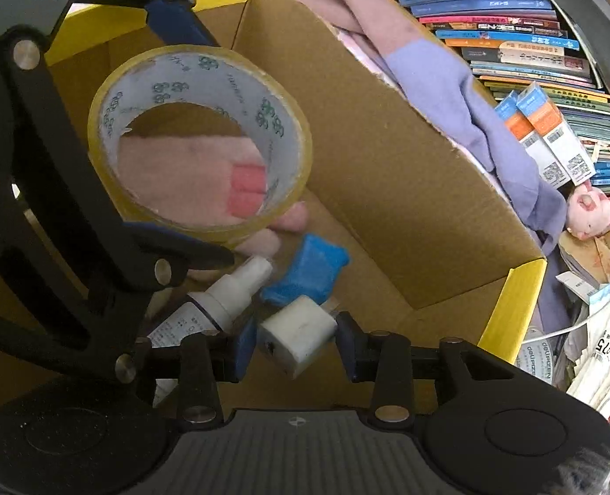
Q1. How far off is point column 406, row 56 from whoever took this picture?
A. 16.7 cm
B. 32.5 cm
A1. B. 32.5 cm

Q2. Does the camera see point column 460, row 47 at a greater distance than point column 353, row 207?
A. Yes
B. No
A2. A. Yes

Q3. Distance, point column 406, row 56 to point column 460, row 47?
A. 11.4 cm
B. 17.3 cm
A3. B. 17.3 cm

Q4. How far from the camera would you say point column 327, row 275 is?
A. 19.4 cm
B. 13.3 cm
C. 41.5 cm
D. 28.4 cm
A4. A. 19.4 cm

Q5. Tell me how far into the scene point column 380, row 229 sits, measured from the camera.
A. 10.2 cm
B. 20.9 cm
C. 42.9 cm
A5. B. 20.9 cm

